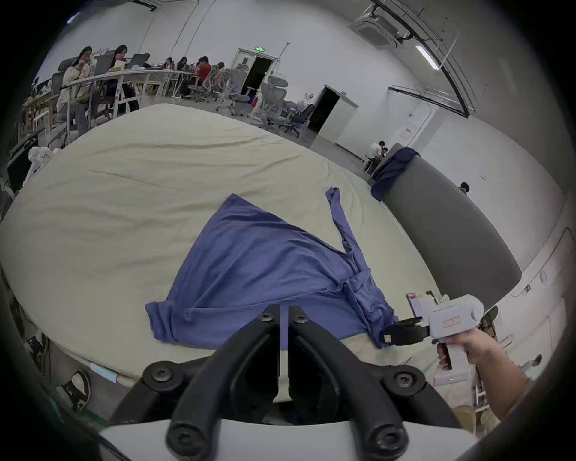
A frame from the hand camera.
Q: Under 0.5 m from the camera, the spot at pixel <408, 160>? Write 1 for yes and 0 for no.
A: 0
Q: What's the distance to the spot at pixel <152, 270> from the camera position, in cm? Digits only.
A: 23.0
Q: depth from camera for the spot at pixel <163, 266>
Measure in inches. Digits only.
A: 9.7
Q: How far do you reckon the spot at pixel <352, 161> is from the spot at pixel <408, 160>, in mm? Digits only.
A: 5534
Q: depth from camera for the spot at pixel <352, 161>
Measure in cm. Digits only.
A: 591.9
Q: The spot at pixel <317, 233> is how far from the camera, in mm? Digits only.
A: 520
